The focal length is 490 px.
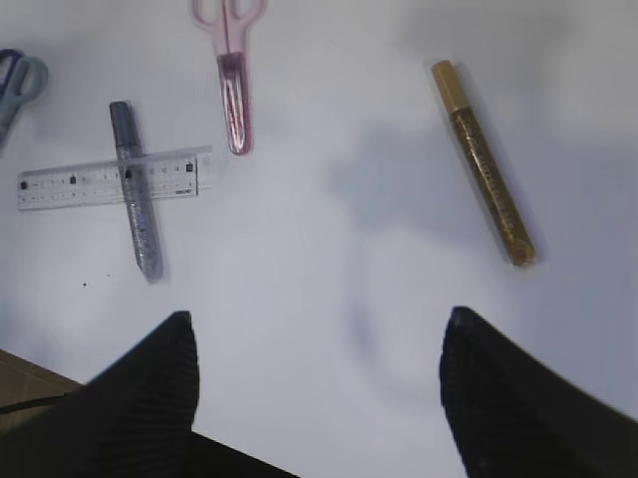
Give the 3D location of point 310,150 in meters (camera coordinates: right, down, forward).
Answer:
(-0.007, -0.046, 0.322)

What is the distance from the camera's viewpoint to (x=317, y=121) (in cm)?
32.2

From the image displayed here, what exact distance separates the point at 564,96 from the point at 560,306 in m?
0.122

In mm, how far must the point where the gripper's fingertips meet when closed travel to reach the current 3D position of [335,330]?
194

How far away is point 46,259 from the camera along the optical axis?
1.201ft

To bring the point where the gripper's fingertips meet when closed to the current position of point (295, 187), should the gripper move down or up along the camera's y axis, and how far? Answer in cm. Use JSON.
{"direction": "up", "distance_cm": 4.7}

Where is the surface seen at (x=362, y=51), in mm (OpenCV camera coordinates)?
(27, -110, 318)

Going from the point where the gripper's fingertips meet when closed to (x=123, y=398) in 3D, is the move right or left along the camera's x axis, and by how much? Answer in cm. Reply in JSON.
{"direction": "left", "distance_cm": 3.1}

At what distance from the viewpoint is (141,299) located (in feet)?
1.130

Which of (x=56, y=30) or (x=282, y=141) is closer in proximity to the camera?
(x=282, y=141)

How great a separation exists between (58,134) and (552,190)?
345 mm

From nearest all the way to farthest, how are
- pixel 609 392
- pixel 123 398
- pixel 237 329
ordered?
pixel 123 398 < pixel 609 392 < pixel 237 329

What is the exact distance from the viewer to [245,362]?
1.059 ft

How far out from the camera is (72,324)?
1.171 ft

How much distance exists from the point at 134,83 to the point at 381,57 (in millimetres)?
179

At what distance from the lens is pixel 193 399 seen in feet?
0.376

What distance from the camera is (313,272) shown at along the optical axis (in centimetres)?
31.6

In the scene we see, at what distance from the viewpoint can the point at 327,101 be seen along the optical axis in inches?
12.66

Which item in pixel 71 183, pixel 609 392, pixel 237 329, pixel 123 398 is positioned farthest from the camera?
pixel 71 183

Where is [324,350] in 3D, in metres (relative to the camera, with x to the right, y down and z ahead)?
(0.002, 0.082, 0.311)

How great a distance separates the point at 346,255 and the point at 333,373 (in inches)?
2.95

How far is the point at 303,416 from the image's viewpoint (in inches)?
12.25

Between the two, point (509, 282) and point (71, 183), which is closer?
point (509, 282)

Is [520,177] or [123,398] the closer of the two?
[123,398]

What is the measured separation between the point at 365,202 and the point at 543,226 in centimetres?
10.5

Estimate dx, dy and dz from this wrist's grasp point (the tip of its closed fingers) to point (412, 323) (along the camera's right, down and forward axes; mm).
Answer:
(57, 37, 178)
